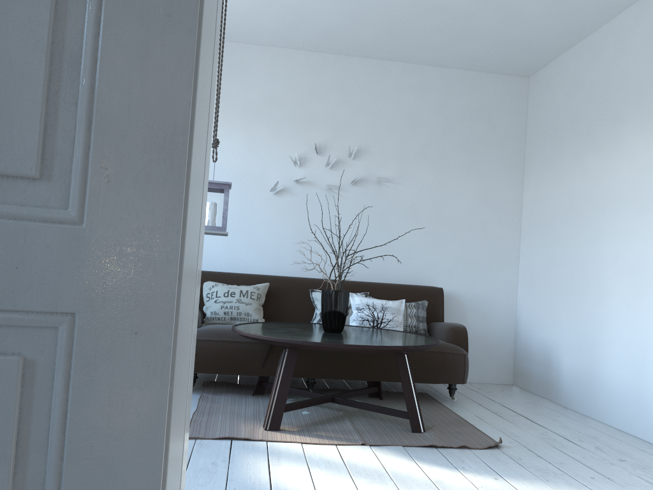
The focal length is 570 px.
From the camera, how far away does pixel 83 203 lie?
737 mm

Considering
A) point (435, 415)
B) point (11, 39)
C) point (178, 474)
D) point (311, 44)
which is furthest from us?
point (311, 44)

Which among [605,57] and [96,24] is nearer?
[96,24]

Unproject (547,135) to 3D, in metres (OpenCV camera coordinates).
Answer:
(1.88, -1.02, 4.80)

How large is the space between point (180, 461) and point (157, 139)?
59 cm

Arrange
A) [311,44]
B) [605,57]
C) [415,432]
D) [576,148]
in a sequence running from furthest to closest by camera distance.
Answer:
[311,44] → [576,148] → [605,57] → [415,432]

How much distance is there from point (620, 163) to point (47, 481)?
156 inches

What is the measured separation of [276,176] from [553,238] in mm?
2351

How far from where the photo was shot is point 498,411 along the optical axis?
3910mm

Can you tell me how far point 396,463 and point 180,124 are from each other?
225 cm

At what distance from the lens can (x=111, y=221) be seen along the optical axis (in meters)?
0.74

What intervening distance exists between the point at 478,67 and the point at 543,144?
909 mm

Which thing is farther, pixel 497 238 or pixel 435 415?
pixel 497 238

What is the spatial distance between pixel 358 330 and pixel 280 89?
7.47 ft

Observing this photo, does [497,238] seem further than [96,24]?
Yes

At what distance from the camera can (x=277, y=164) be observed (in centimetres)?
487

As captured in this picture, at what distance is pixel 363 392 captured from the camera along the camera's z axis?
151 inches

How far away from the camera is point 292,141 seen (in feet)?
16.1

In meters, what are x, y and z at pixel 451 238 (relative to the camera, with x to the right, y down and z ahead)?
(1.11, -0.15, 5.06)

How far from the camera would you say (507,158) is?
5.15 m

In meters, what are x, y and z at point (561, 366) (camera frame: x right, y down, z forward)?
(1.80, 0.85, 4.33)

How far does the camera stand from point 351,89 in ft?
16.3

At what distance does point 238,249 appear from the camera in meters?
4.80
